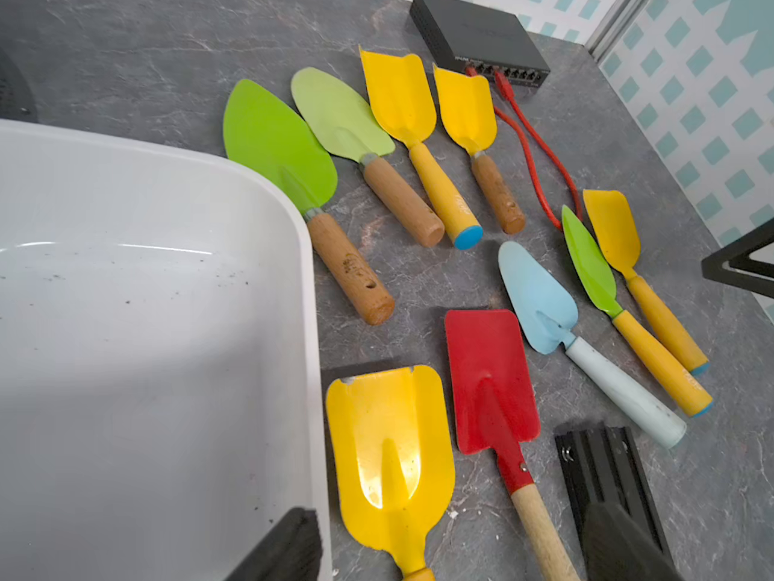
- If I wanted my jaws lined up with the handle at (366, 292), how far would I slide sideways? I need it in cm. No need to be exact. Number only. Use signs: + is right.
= -5
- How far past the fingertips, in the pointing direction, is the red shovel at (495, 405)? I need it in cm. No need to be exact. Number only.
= 16
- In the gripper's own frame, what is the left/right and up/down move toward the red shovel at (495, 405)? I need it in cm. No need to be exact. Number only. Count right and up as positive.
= (+3, -10)
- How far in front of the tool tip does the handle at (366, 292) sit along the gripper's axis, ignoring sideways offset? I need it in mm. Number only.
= 156
